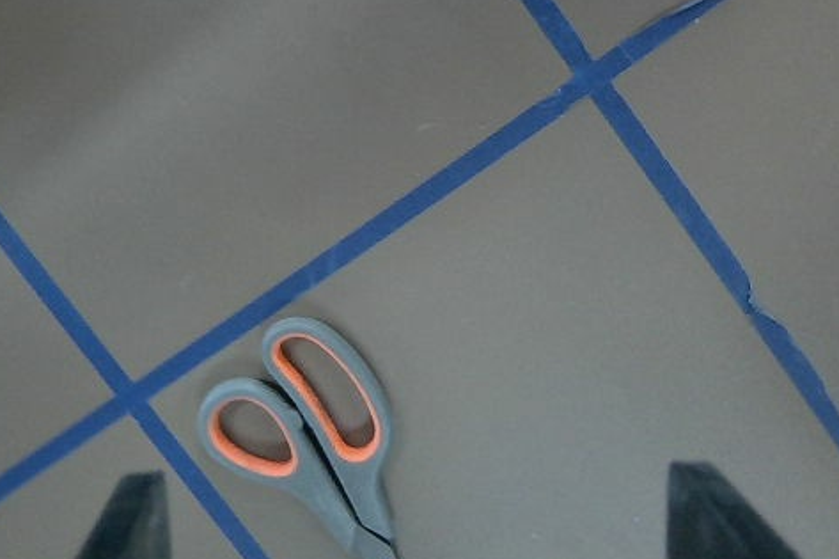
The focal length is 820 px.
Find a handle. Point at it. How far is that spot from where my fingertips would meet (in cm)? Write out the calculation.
Where the fingertips would meet: at (412, 487), depth ≈ 16.0 cm
Handle: at (357, 464), depth ≈ 34.9 cm
Forward = object depth - fingertip depth = 34.9 - 16.0 = 18.9 cm
Right of the fingertips ≈ -0.9 cm
Down from the fingertips ≈ 5.8 cm
Total distance = sqrt(forward^2 + right^2 + down^2) = sqrt(18.9^2 + (-0.9)^2 + 5.8^2) = 19.8 cm
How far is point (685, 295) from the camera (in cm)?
33.4
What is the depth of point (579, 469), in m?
0.35
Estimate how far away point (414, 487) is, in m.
0.36
